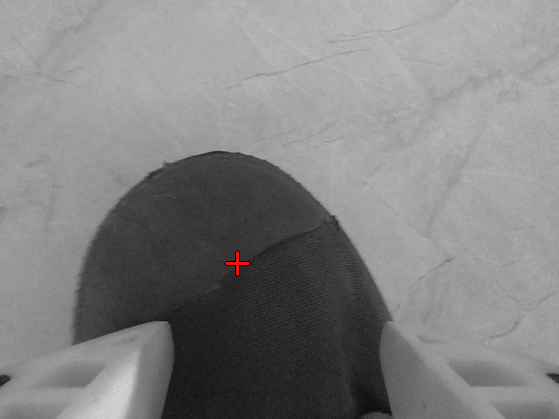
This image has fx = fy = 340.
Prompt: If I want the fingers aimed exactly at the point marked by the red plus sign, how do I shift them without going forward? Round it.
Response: 1 cm to the left and 2 cm up

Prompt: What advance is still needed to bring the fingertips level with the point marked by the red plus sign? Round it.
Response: 1 cm

